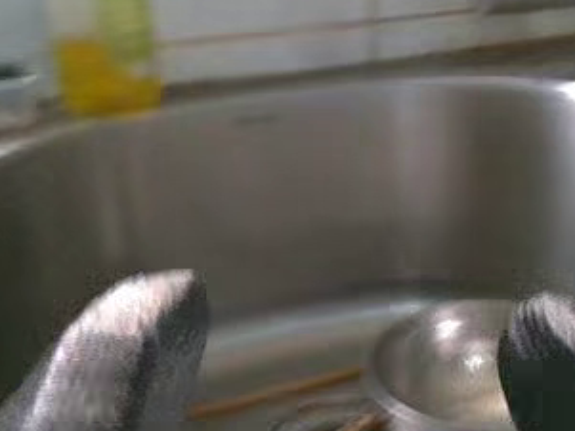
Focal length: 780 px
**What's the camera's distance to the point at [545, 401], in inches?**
3.6

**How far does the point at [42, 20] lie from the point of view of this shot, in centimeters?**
55.5

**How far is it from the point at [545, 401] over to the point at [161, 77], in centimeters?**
53.3

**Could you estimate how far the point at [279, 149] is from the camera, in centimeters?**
57.2

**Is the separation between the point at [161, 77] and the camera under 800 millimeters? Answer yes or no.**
yes

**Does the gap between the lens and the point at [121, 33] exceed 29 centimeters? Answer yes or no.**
yes

